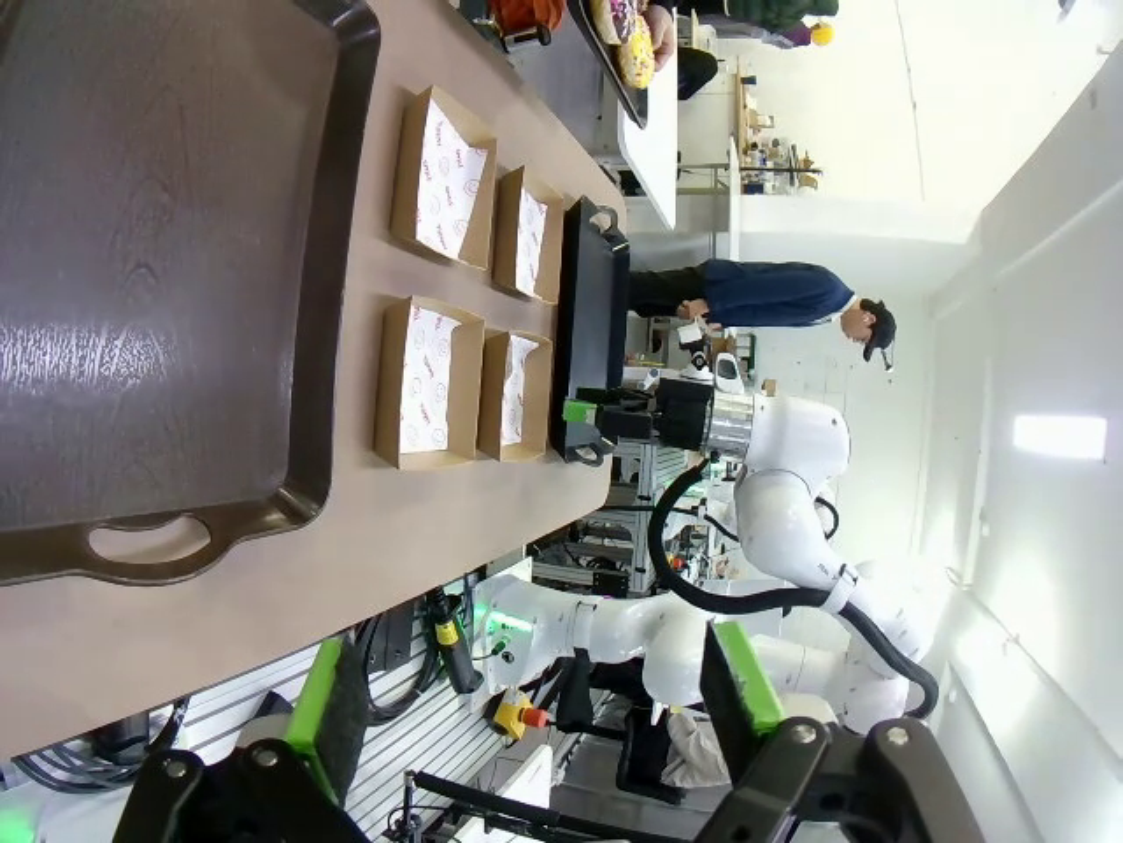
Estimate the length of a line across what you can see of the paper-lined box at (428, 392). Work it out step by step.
Actual size ≈ 15.6 cm
Endpoints: (423, 467), (435, 301)
Size in pixels = sqrt((435 - 423)^2 + (467 - 301)^2) = 166 px
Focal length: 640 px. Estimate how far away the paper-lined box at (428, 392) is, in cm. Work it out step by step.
Distance = focal length * actual size / size in pixels = 640 * 15.6 / 166 = 60.1 cm
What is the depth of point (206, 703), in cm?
50.1
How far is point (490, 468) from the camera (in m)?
0.740
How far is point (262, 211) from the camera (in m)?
0.370
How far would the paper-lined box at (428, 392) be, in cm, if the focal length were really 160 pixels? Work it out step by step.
Distance = focal length * actual size / size in pixels = 160 * 15.6 / 166 = 15.0 cm
